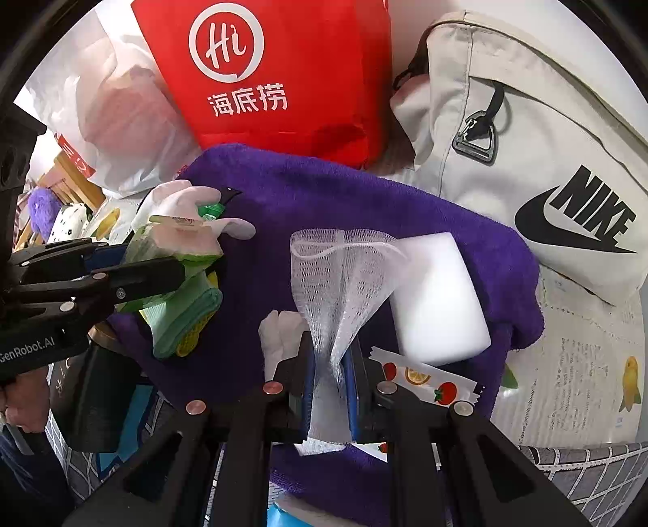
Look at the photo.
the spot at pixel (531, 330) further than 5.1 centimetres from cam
yes

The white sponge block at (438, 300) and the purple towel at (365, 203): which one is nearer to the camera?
the white sponge block

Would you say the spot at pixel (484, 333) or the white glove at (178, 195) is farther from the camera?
the white glove at (178, 195)

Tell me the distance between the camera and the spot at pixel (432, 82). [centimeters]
13.9 centimetres

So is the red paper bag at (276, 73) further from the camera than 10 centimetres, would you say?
yes

